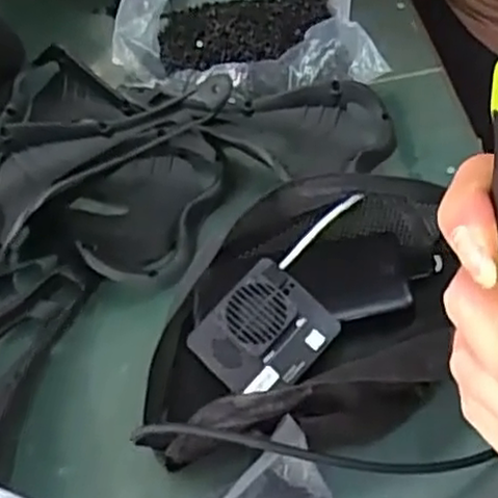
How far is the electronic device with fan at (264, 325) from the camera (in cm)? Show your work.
Edge pixels: (305, 290), (220, 381)
Actual size: about 8.0 cm
Apparent size = sqrt((305 - 220)^2 + (381 - 290)^2) = 125 px
Focal length: about 730 px
Depth = focal length * actual size / apparent size = 730 * 8.0 / 125 = 46.7 cm
